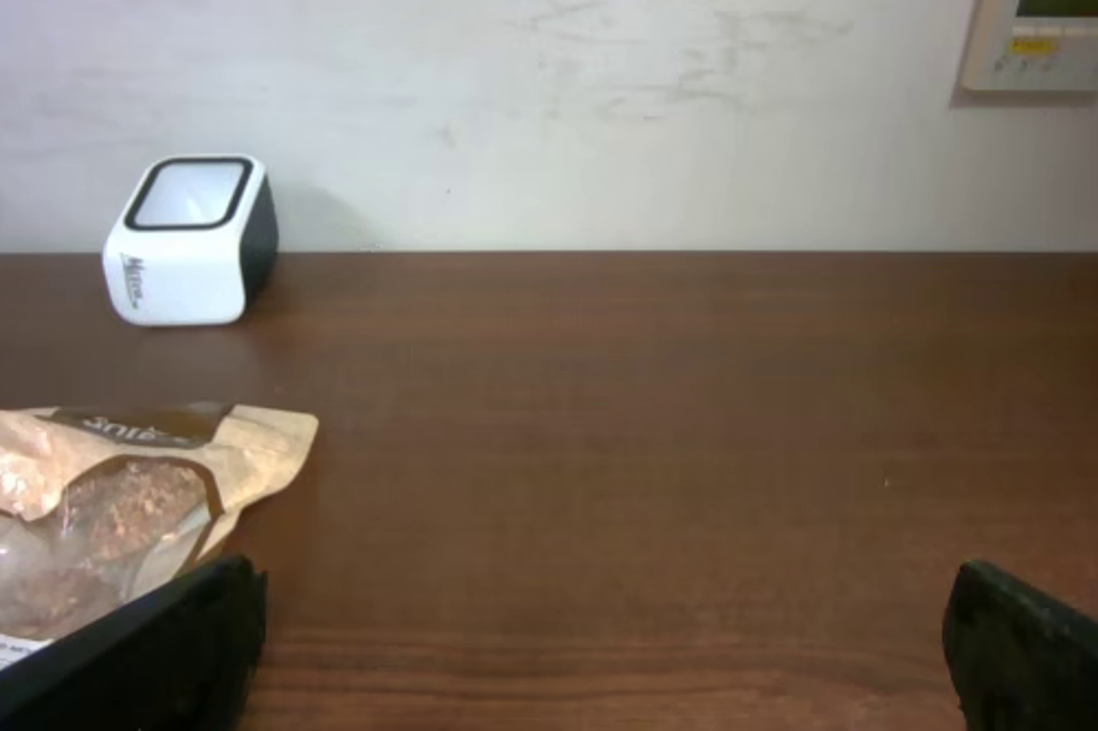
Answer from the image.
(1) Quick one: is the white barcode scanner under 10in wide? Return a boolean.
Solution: True
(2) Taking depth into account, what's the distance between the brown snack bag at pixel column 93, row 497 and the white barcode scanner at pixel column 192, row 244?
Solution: Best guess: 9.2in.
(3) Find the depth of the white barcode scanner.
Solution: That's 19.0in.
